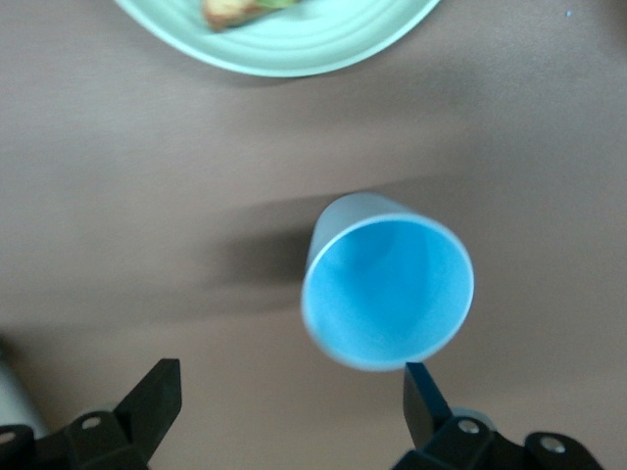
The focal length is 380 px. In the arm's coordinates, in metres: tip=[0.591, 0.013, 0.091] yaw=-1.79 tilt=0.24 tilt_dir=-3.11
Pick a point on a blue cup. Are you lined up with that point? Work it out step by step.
Blue cup: at (388, 286)
Where the gripper would land: (292, 286)
Gap right in the picture ≈ 0.058 m
Gap up in the picture ≈ 0.010 m
Picture right, in the arm's axes = (cos(yaw), sin(yaw)) = (cos(-1.79), sin(-1.79)) = (-0.217, -0.976)
Picture up, in the arm's axes = (-sin(yaw), cos(yaw)) = (0.976, -0.217)
Move = gap right * picture right + gap up * picture up = 0.058 * (-0.217, -0.976) + 0.010 * (0.976, -0.217) = (-0.003, -0.059) m
Goal = tip + move = (0.591, 0.013) + (-0.003, -0.059) = (0.588, -0.046) m
Length of the move = sqrt((-0.003)^2 + (-0.059)^2) = 0.059 m
Lined up (within 0.02 m)? 0.059 >= 0.02, so no
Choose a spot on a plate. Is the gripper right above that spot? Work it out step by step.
Plate: at (316, 36)
Where the gripper would land: (292, 286)
Gap right in the picture ≈ 0.018 m
Gap up in the picture ≈ 0.148 m
Picture right, in the arm's axes = (cos(yaw), sin(yaw)) = (cos(-1.79), sin(-1.79)) = (-0.217, -0.976)
Picture up, in the arm's axes = (-sin(yaw), cos(yaw)) = (0.976, -0.217)
Move = gap right * picture right + gap up * picture up = 0.018 * (-0.217, -0.976) + 0.148 * (0.976, -0.217) = (0.141, -0.050) m
Goal = tip + move = (0.591, 0.013) + (0.141, -0.050) = (0.732, -0.037) m
Length of the move = sqrt(0.141^2 + (-0.050)^2) = 0.150 m
Lined up (within 0.02 m)? 0.150 >= 0.02, so no
